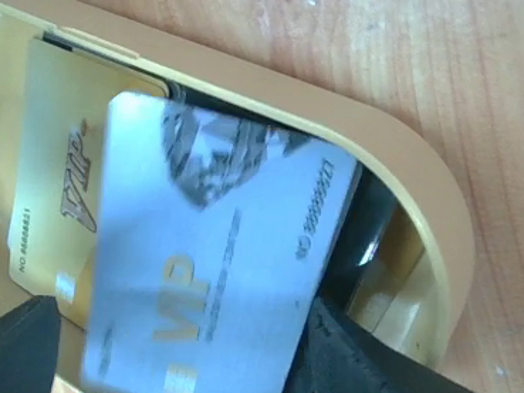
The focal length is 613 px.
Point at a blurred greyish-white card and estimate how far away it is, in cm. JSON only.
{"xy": [218, 268], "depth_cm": 15.1}
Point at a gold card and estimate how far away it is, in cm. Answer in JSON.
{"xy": [59, 197], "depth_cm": 19.2}
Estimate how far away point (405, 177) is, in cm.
11.5
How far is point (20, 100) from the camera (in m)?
0.216
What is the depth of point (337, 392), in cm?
11.3
